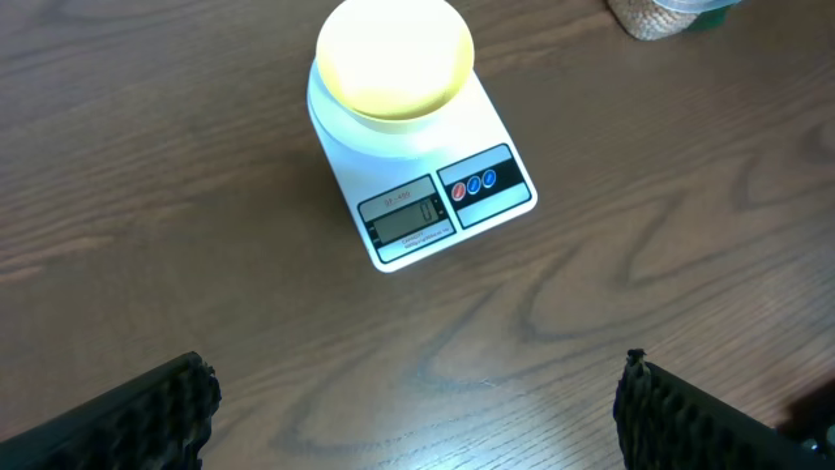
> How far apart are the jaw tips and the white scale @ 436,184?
10.8 in.
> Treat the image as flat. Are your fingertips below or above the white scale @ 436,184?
Below.
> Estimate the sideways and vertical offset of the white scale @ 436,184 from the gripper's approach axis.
Right 0.5 in; down 1.9 in.
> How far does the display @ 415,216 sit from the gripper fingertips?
10.3 in.
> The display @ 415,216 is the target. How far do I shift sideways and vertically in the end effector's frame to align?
Left 0.2 in; down 2.7 in.
